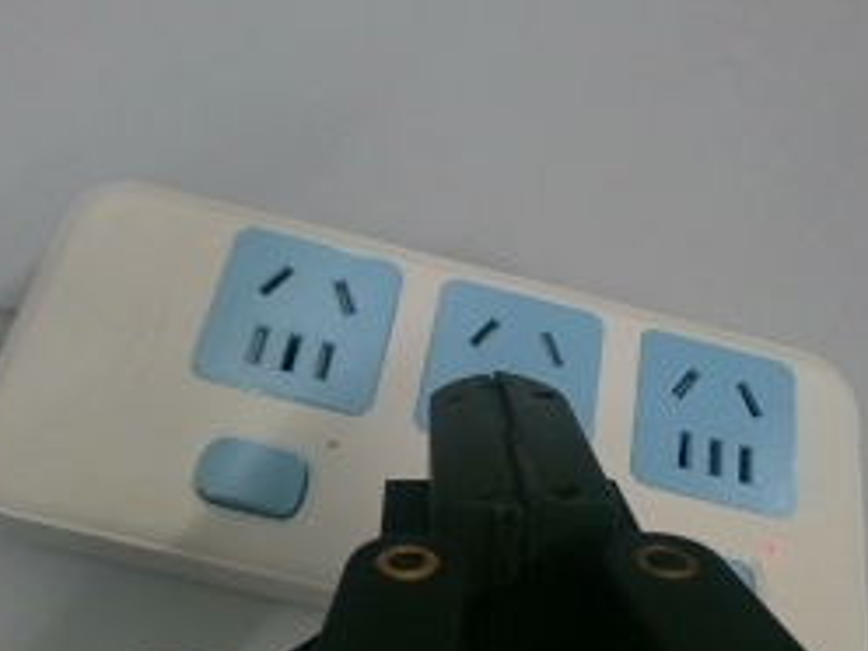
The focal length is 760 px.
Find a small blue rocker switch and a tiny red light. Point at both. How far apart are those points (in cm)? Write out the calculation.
Small blue rocker switch: at (253, 477), depth ~ 13.2 cm
Tiny red light: at (771, 547), depth ~ 14.3 cm
Difference in the image plane ~ 9.6 cm
Depth difference = 14.3 - 13.2 = 1.1 cm
Straight-line distance = sqrt(difference in the image plane**2 + depth difference**2) = sqrt(9.6**2 + 1.1**2) = 9.7 cm
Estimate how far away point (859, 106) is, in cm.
23.8
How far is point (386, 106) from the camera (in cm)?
20.8
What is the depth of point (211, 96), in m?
0.201
